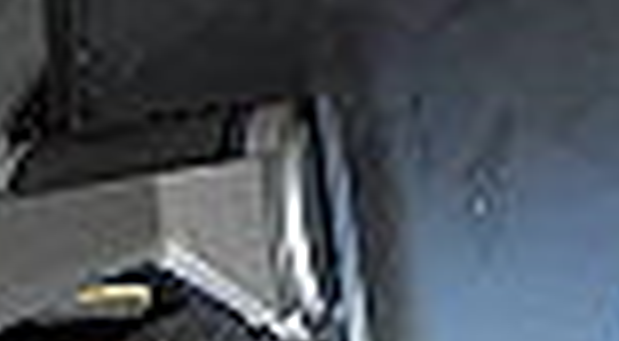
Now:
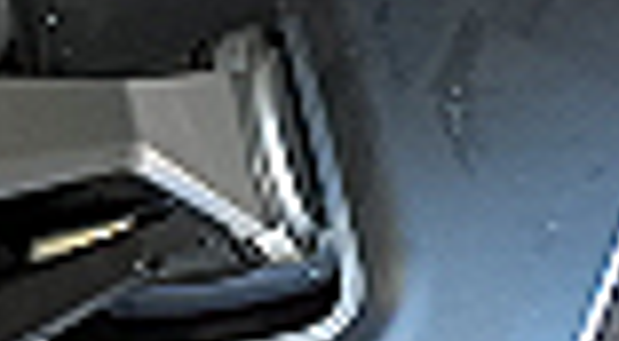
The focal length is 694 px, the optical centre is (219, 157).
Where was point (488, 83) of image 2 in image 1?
[518, 181]
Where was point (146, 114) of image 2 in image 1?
[174, 209]
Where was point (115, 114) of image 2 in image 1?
[144, 212]
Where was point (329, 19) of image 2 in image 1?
[363, 96]
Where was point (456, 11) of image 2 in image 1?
[492, 105]
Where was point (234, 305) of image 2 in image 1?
out of view
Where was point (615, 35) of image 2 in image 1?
out of view
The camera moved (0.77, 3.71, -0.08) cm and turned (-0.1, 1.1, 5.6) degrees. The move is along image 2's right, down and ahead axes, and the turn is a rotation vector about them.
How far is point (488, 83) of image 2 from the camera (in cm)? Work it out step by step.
Same point in image 1: (518, 181)
Lens distortion: small
Without the rotation = (518, 181) rotated by (0.1, -1.1, -5.6) degrees = (503, 151)
Parallax in y = 151 - 83 = 68 px
Pixels from centre = 151 - 157 = -6 px
Depth = (focal length * move down - pixels from centre * move ahead) / parallax = (694 * 3.71 - (-6) * (-0.08)) / 68 = (2574.74 - 0.48) / 68 = 2574.26 / 68 = 37.9 cm
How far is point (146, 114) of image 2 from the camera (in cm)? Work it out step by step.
Same point in image 1: (174, 209)
Lens distortion: small
Without the rotation = (174, 209) rotated by (0.1, -1.1, -5.6) degrees = (166, 213)
Parallax in y = 213 - 114 = 99 px
Pixels from centre = 213 - 157 = 56 px
Depth = (focal length * move down - pixels from centre * move ahead) / parallax = (694 * 3.71 - 56 * (-0.08)) / 99 = (2574.74 - (-4.48)) / 99 = 2579.22 / 99 = 26.1 cm
